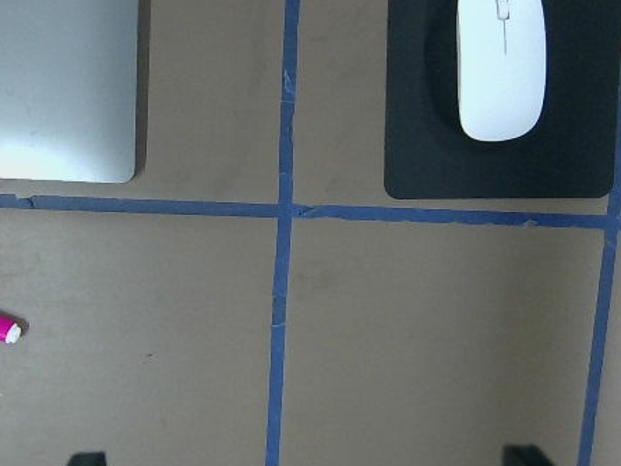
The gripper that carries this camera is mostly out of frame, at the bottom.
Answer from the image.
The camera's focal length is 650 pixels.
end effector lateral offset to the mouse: 152 millimeters to the right
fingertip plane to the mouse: 287 millimeters
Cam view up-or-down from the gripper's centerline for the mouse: up
